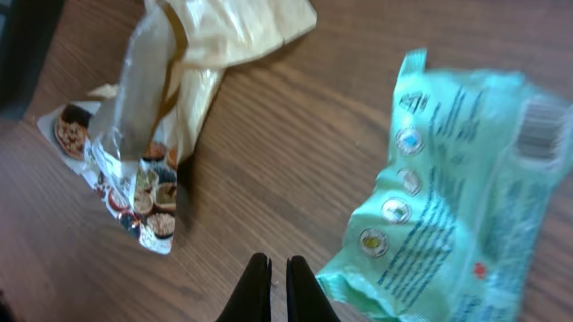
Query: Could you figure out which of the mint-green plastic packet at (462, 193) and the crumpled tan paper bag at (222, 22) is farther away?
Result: The crumpled tan paper bag
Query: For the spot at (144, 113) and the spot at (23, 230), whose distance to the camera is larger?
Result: The spot at (23, 230)
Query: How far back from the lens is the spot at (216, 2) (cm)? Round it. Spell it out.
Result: Eighteen centimetres
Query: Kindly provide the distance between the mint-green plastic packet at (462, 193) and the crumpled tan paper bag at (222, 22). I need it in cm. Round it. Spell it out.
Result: Fifteen centimetres
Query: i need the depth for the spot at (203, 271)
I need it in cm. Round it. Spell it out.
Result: Twenty-three centimetres
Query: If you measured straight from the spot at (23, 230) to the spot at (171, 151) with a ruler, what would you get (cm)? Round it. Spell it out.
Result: Twenty-eight centimetres
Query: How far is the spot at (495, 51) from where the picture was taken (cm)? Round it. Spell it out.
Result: Fifteen centimetres
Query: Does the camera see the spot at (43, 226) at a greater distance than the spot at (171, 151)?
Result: Yes
